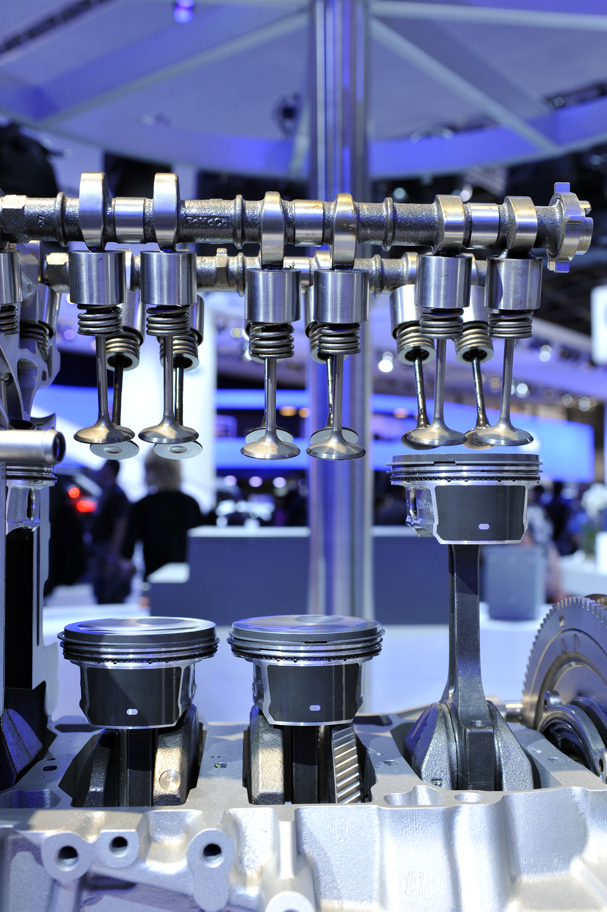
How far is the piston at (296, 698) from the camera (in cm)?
59.7
